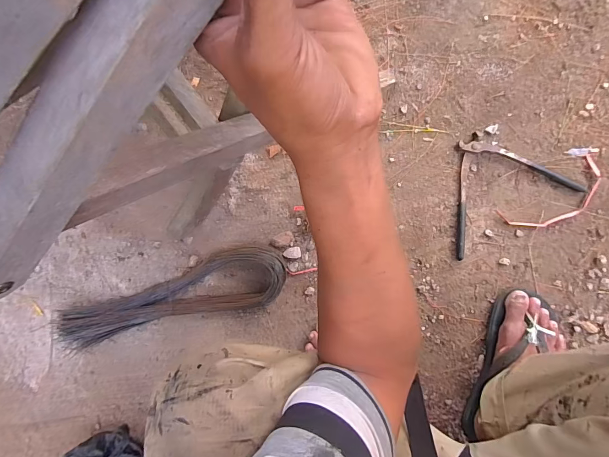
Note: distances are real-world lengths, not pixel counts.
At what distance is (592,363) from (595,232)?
27.3 centimetres

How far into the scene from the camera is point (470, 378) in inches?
23.70

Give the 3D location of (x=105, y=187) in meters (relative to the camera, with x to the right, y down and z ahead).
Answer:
(-0.165, -0.034, 0.282)

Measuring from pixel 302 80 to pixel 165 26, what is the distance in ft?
0.193

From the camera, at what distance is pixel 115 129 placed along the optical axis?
6.76 inches

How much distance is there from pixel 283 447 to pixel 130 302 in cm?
50.8

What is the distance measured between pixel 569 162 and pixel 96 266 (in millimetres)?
887

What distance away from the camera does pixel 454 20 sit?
606 millimetres

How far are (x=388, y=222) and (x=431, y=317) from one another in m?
0.441

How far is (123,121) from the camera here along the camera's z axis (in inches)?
6.67

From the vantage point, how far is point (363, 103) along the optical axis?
0.182 meters

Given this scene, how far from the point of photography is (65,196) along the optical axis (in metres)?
0.192

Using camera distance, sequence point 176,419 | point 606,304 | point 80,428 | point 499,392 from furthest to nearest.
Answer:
point 80,428, point 606,304, point 499,392, point 176,419

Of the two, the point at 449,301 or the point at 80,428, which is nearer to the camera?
the point at 449,301

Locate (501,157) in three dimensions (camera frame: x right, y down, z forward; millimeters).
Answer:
(346, -125, 597)

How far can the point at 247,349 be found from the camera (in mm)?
329

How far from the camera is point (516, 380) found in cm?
49.3

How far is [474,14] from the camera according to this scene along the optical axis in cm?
60.2

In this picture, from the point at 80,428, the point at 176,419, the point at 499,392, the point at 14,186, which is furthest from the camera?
the point at 80,428

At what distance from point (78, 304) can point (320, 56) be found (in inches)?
28.49

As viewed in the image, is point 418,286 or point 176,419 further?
point 418,286

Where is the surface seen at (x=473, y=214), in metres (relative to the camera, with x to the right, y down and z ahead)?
(0.300, -0.024, 0.604)

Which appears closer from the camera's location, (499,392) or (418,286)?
(499,392)
